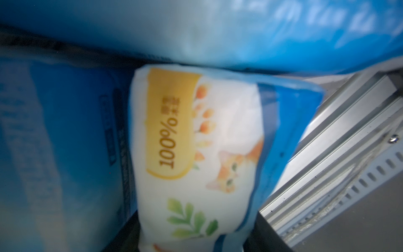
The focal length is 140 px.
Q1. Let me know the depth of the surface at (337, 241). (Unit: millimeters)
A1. Its depth is about 204 millimeters.

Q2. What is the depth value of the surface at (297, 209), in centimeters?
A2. Close to 18.3 centimeters.

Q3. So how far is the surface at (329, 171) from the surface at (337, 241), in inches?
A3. Somewhere around 5.0 inches.

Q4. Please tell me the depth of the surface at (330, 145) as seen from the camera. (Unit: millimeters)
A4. It's 153 millimeters away.

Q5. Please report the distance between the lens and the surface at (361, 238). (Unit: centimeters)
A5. 20.4 centimeters from the camera.

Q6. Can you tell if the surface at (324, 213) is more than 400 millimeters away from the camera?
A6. no

